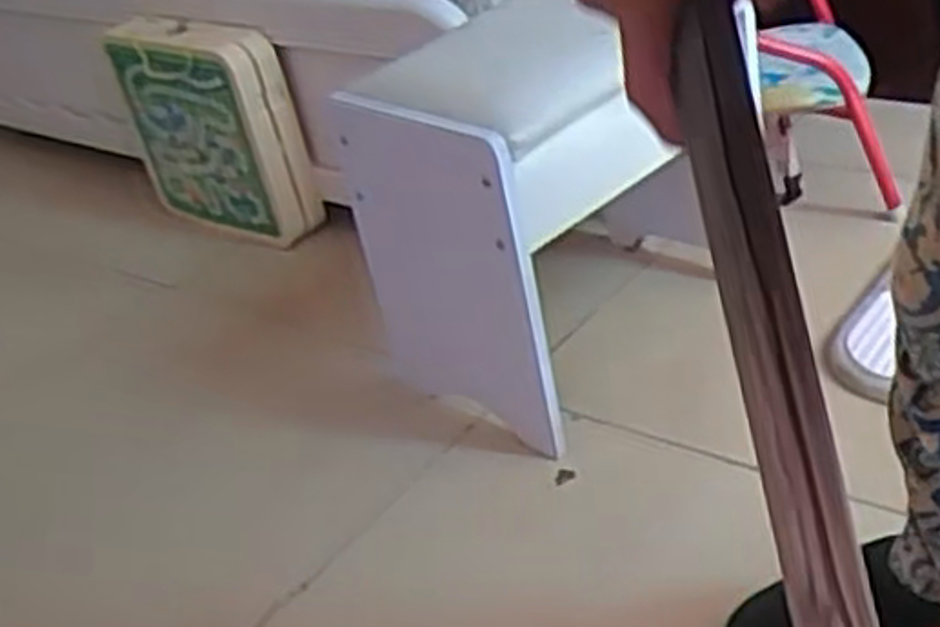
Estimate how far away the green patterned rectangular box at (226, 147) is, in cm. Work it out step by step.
Endpoints: (178, 19), (257, 240)
Actual size ≈ 33.0 cm
Apparent size = √((257 - 178)² + (240 - 19)²) = 235 px
Focal length ≈ 1200 px
Depth = focal length × actual size / apparent size = 1200 × 33.0 / 235 = 168.5 cm
